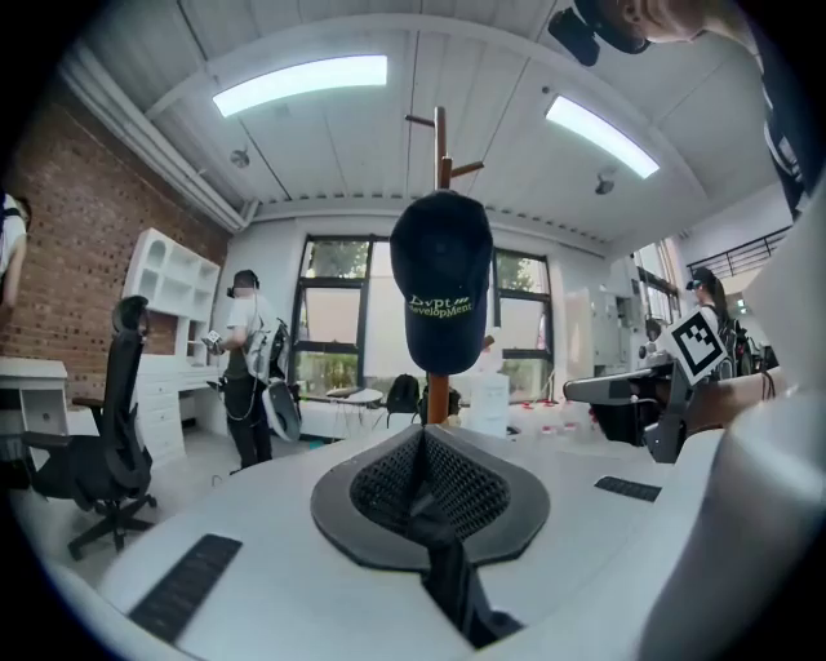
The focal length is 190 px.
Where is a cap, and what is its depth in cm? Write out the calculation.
Pixel: (442, 279)
Opposite edges: (396, 282), (488, 282)
Size in pixels = 488 - 396 = 92 px
Physical size ≈ 12.3 cm
Depth = focal length · physical size / size in pixels = 190 · 12.3 / 92 = 25.4 cm
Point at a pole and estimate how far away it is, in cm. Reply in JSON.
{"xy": [439, 398], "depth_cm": 29.5}
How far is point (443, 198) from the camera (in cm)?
24.9
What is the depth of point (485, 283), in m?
0.248
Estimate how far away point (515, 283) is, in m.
2.541
